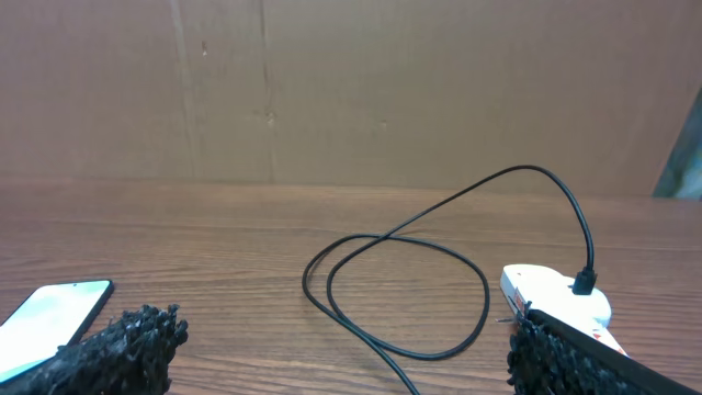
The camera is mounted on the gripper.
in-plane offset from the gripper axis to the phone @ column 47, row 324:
Left by 0.276 metres, down by 0.170 metres.
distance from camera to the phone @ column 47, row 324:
0.323 metres.
